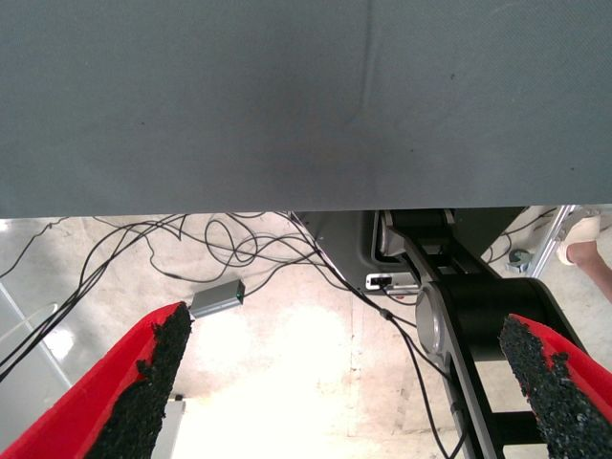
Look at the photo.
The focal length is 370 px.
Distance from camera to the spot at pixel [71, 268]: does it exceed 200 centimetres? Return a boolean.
False
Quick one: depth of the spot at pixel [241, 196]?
Its depth is about 23.7 centimetres.
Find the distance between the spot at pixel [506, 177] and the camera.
It's about 23.6 centimetres away.
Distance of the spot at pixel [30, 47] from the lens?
It's about 18.4 centimetres away.
